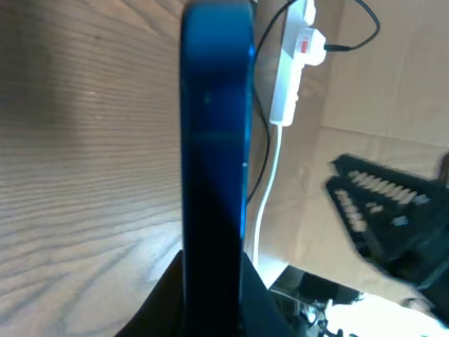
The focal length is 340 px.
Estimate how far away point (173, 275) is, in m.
0.075
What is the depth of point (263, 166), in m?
0.568
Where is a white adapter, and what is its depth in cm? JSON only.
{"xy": [303, 41], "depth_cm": 50.0}
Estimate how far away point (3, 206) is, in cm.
18.9
